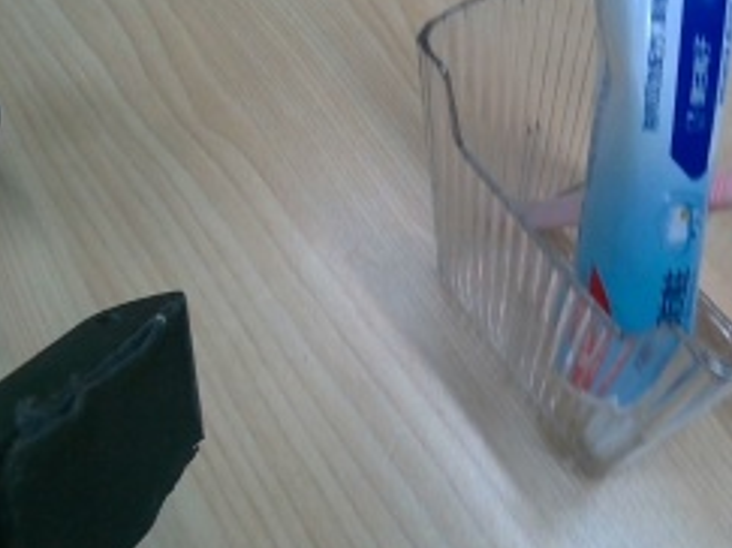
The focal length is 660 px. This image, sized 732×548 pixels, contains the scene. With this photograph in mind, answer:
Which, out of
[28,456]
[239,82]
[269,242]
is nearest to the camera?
[28,456]

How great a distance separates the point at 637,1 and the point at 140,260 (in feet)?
0.642

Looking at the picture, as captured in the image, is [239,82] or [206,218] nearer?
[206,218]

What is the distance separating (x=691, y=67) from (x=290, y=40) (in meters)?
0.214

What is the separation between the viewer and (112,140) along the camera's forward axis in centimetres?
29.3

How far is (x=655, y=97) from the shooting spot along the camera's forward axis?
0.147m

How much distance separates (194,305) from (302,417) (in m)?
0.060

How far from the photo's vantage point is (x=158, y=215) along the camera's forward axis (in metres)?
0.271

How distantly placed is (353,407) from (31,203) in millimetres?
157

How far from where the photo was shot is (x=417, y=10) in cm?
32.2

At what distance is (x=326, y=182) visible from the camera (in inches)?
10.72

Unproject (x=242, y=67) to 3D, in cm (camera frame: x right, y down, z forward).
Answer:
(-5.5, -9.4, 30.9)

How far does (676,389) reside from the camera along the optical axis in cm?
13.0

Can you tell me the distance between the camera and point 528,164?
0.759 ft

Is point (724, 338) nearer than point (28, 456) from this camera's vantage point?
No

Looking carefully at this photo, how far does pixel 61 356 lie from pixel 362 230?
0.620 feet

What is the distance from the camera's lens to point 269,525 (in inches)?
8.15

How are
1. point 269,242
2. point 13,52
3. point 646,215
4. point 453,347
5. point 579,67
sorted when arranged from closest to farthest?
point 646,215
point 579,67
point 453,347
point 269,242
point 13,52

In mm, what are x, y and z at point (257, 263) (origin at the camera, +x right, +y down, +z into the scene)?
(-40, -4, 256)

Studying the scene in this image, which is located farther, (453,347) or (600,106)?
(453,347)

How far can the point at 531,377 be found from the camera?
0.203 m

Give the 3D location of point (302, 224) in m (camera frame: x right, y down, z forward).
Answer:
(-0.024, -0.020, 0.263)

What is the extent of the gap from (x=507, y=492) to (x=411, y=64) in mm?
196
